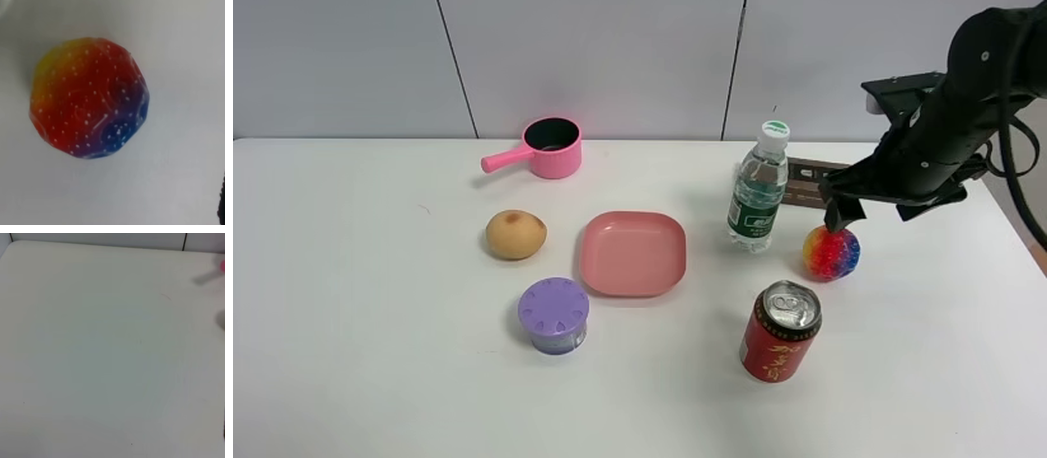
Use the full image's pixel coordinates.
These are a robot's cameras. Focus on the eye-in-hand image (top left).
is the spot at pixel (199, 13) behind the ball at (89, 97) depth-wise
yes
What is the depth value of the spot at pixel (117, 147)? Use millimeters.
Its depth is about 179mm.
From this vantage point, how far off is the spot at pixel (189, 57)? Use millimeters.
Roughly 230mm.
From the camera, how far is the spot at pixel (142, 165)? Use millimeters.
The depth is 238mm.
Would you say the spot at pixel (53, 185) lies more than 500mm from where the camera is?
no
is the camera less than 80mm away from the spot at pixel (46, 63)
no
